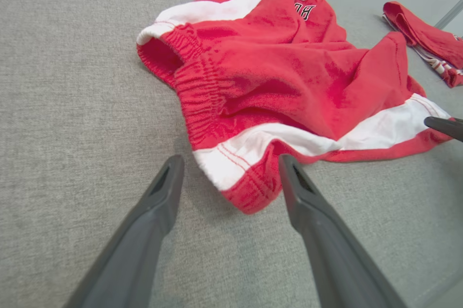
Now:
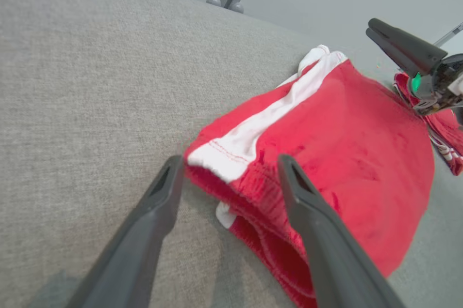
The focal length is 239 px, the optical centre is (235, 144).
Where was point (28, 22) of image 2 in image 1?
out of view
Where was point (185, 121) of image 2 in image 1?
[143, 4]
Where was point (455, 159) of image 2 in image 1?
[448, 71]
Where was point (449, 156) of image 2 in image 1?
[441, 69]
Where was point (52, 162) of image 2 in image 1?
[47, 11]
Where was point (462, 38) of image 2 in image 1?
out of view
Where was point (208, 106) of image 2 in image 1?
[165, 0]
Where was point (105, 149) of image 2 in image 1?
[81, 10]
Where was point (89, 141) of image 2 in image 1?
[72, 5]
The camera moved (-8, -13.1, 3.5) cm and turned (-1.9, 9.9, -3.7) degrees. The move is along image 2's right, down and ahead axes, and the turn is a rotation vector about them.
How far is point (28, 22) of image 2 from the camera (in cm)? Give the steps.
Same point in image 1: out of view, so can't triangulate
Depth ~ 15.3 cm
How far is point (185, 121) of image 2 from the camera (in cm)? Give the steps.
Same point in image 1: (143, 4)
Lens distortion: small
Corrected for the turn = (143, 4) rotated by (1.9, -9.9, 3.7) degrees = (100, -27)
Parallax in y = -27 - 121 = -148 px
Pixels from centre = -27 - 144 = -171 px
Depth = (focal length * move down - pixels from centre * move ahead) / parallax = (239 * (-13.1) - (-171) * 3.5) / (-148) = (-3130.9 - (-598.5)) / (-148) = -2532.4 / (-148) = 17.1 cm
